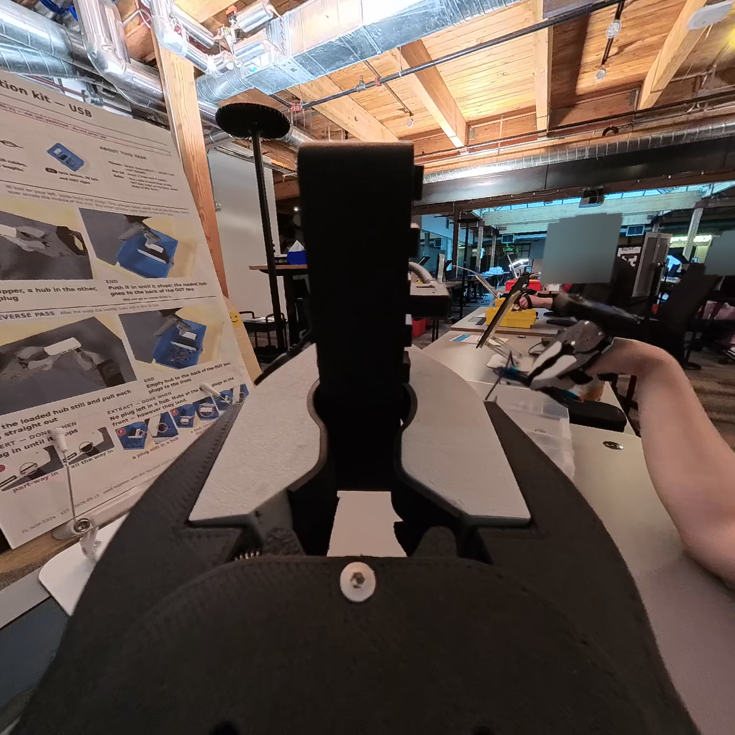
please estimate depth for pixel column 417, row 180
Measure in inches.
2.8in
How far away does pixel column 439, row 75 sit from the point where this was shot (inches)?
153.9in
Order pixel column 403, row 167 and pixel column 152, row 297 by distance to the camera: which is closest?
pixel column 403, row 167
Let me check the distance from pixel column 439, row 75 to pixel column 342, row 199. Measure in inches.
212.2in
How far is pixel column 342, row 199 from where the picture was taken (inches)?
2.5in
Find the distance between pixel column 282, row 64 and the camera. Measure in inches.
93.9in
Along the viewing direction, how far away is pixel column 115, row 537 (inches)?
2.4in
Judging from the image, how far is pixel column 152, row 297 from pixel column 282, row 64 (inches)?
119.5in
